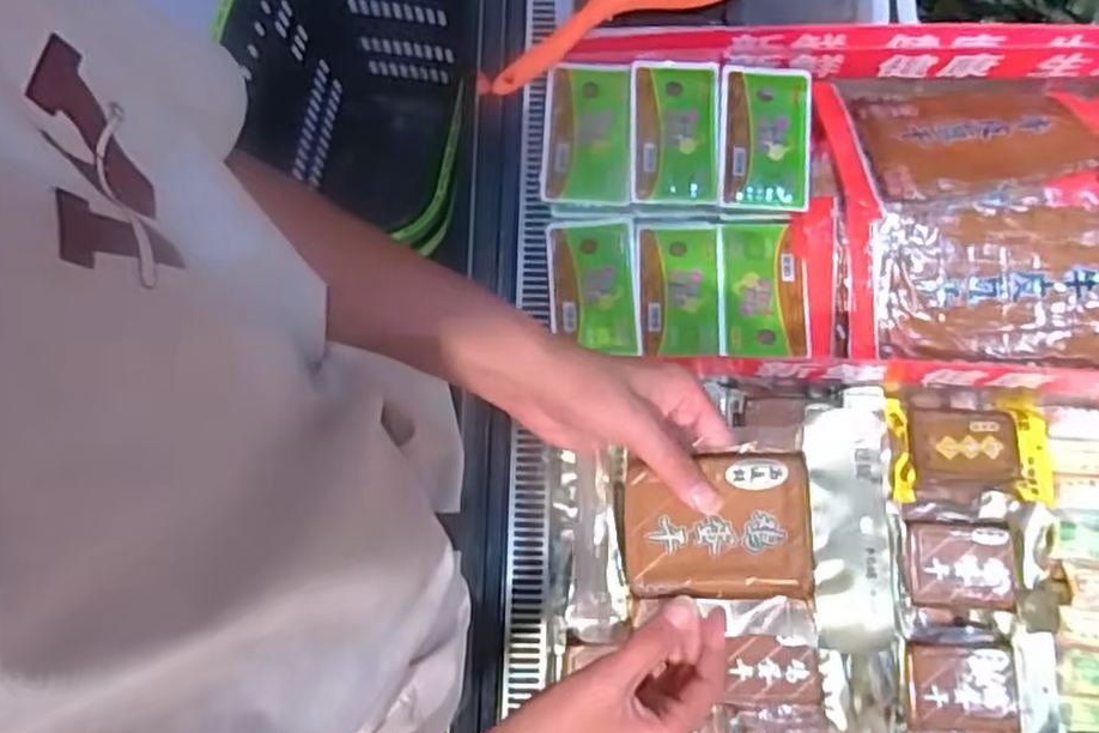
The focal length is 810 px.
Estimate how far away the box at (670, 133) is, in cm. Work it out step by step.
Edges: (675, 62), (675, 205)
True size ≈ 14.3 cm
Size in the image = 205 − 62 = 143 px
Depth = focal length × true size / size in the image = 810 × 14.3 / 143 = 81.0 cm
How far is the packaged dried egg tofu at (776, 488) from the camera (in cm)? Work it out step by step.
Edges: (576, 521), (894, 521)
True size ≈ 17.8 cm
Size in the image = 894 − 576 = 318 px
Depth = focal length × true size / size in the image = 810 × 17.8 / 318 = 45.3 cm
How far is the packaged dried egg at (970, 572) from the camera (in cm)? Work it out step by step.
Edges: (899, 572), (1061, 572)
True size ≈ 15.6 cm
Size in the image = 1061 − 899 = 162 px
Depth = focal length × true size / size in the image = 810 × 15.6 / 162 = 78.0 cm
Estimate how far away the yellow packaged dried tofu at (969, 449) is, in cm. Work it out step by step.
Edges: (892, 449), (1049, 452)
True size ≈ 15.7 cm
Size in the image = √((1049 − 892)² + (452 − 449)²) = 157 px
Depth = focal length × true size / size in the image = 810 × 15.7 / 157 = 81.0 cm
